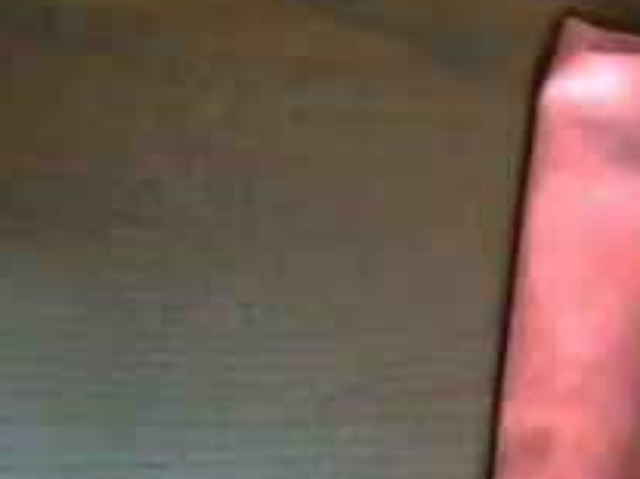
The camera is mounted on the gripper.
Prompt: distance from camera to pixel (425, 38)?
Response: Around 224 millimetres

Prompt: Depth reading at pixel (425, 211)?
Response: Around 227 millimetres

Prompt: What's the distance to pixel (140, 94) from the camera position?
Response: Around 213 millimetres

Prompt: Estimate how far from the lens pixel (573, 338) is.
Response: Around 214 millimetres

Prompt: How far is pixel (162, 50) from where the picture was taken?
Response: Around 213 millimetres

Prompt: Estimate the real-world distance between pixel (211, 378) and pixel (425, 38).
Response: Around 87 millimetres

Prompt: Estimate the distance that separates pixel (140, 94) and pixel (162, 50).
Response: Around 10 millimetres

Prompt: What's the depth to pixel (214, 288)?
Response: Around 220 millimetres

